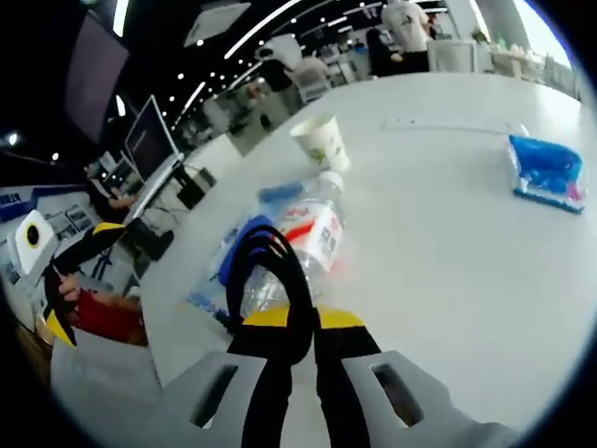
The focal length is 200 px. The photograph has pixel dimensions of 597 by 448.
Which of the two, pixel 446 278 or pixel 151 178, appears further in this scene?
pixel 151 178

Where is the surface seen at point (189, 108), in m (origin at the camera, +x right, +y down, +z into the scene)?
(-2.843, -2.811, 3.822)

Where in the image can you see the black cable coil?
[271,280]

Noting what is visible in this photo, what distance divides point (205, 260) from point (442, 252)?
32.2 centimetres

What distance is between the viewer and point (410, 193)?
192 millimetres

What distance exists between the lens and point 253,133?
4.445 meters

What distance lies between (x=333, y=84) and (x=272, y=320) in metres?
3.152

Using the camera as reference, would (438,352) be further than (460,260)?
No

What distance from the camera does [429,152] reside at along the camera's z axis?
22.0 cm

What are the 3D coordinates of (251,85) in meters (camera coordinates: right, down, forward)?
(-1.240, -3.267, 3.881)

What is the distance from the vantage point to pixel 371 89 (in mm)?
582

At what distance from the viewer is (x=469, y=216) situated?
137mm

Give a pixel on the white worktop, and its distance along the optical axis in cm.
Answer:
[448,253], 13.0 cm

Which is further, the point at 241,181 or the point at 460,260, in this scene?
the point at 241,181

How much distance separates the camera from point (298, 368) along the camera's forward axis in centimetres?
12.5

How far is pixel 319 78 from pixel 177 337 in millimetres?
2999

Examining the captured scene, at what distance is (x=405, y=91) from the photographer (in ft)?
1.434

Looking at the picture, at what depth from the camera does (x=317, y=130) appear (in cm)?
23.4

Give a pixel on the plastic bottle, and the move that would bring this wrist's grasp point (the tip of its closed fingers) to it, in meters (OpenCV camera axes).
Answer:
[303,239], offset (-0.011, -0.041, 0.022)

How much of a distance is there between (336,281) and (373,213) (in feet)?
0.273
